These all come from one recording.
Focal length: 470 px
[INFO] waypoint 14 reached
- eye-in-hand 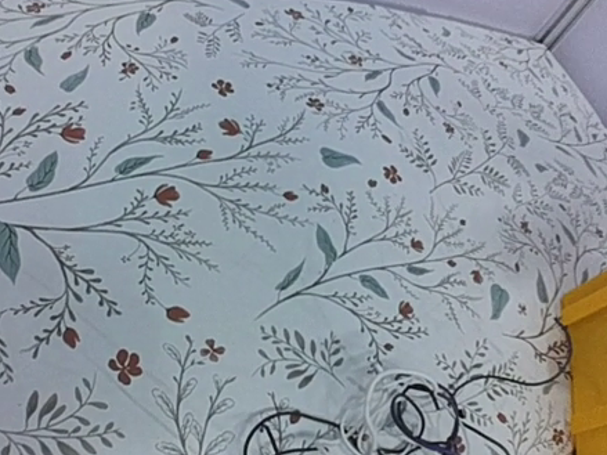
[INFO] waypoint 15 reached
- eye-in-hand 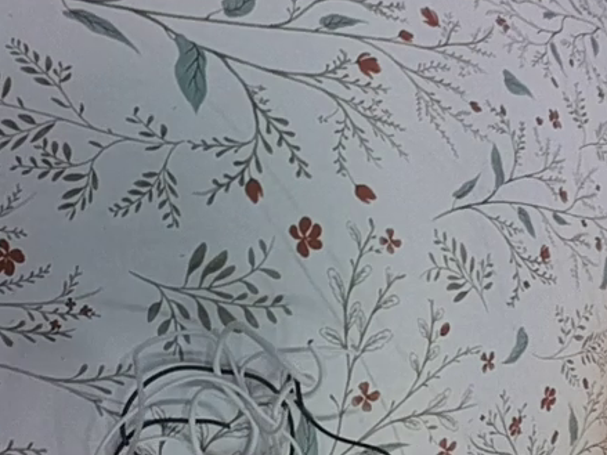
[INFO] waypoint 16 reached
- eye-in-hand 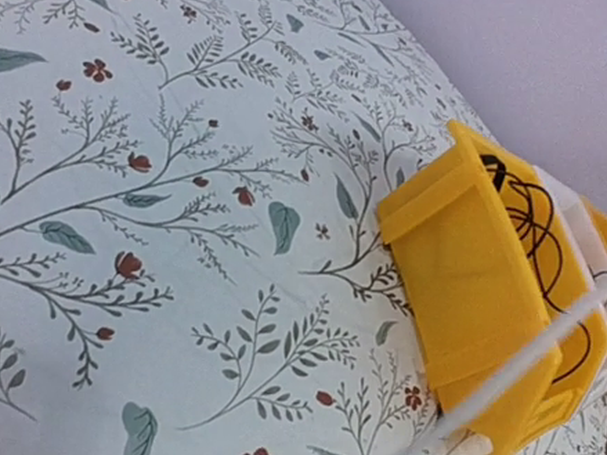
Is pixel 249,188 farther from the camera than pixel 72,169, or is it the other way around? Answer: Pixel 249,188.
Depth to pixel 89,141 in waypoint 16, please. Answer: Approx. 191 mm.
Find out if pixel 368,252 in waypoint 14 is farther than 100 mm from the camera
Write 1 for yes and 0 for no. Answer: 1
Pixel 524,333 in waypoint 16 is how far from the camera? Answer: Approx. 201 mm.
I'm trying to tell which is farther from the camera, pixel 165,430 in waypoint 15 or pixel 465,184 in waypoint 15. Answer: Pixel 465,184 in waypoint 15.
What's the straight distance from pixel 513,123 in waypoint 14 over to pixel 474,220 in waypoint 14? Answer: Approx. 184 mm.
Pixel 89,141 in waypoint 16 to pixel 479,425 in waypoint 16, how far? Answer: Approx. 234 mm.
